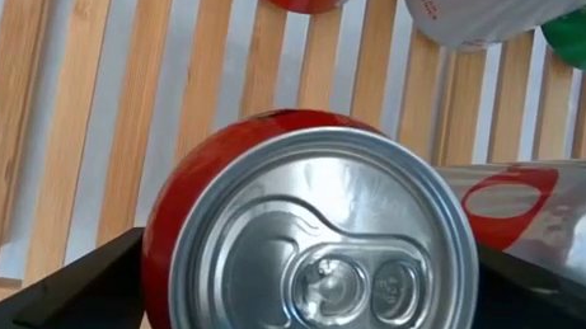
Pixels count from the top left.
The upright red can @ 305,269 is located 36 mm from the end effector's fingertips.
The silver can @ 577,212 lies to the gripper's right.
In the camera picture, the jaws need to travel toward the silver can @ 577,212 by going up.
